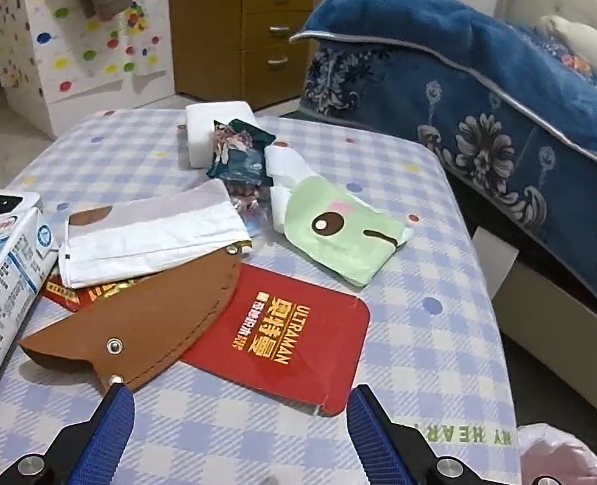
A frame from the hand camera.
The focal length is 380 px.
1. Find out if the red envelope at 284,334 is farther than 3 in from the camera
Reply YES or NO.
YES
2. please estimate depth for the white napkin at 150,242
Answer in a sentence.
The camera sees the white napkin at 150,242 at a depth of 8.9 in.
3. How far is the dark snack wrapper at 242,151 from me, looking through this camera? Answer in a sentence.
The z-distance from the camera to the dark snack wrapper at 242,151 is 11.6 in.
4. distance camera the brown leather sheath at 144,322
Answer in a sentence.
The z-distance from the camera to the brown leather sheath at 144,322 is 7.2 in.
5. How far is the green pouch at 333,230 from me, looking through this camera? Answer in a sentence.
From the lens, the green pouch at 333,230 is about 10.4 in away.
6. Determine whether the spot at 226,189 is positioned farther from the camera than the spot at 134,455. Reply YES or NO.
YES
